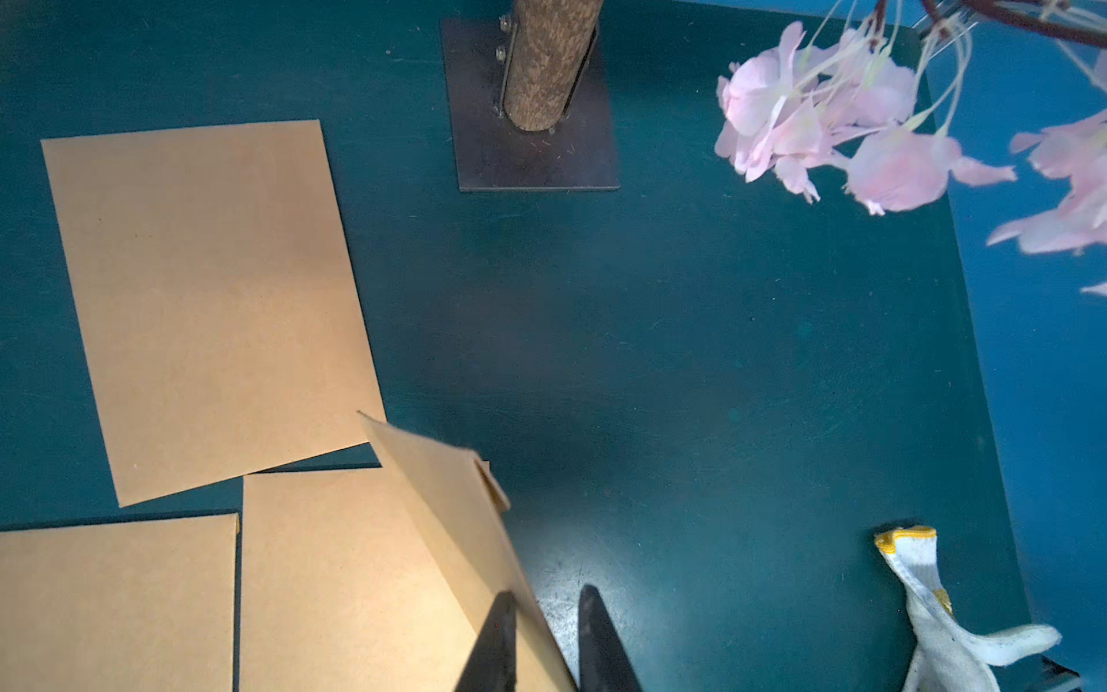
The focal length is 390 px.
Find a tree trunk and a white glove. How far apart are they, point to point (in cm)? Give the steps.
Tree trunk: pixel (548, 59), depth ~ 26.1 cm
White glove: pixel (936, 612), depth ~ 34.8 cm
Offset in the image plane ~ 53.1 cm
Depth offset = 34.8 - 26.1 = 8.7 cm
Total distance = sqrt(offset in the image plane**2 + depth offset**2) = sqrt(53.1**2 + 8.7**2) = 53.8 cm
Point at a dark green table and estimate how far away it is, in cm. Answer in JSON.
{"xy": [718, 358], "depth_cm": 36.0}
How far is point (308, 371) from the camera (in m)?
0.282
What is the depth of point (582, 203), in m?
0.341
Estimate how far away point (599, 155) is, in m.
0.346
